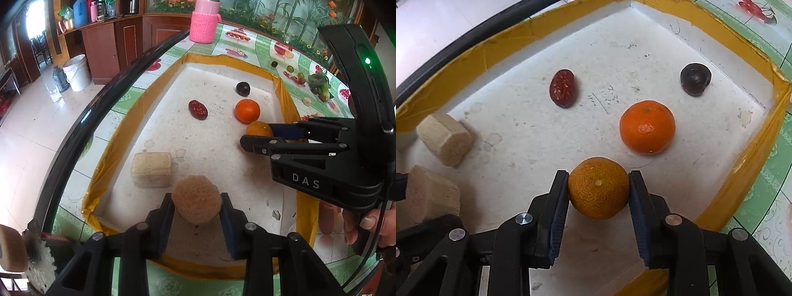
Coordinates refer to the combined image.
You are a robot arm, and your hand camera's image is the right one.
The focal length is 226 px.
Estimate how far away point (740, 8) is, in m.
0.24
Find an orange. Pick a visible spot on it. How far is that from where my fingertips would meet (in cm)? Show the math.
Where the fingertips would meet: pixel (597, 180), depth ≈ 12.9 cm
Orange: pixel (599, 192), depth ≈ 10.0 cm
Forward = object depth − fingertip depth = 10.0 − 12.9 = -2.9 cm
Right of the fingertips ≈ 0.0 cm
Down from the fingertips ≈ -0.3 cm
Distance = √(forward² + right² + down²) = √((-2.9)² + 0.0² + (-0.3)²) = 2.9 cm
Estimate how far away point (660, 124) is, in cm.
12.7
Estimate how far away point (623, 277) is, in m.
0.11
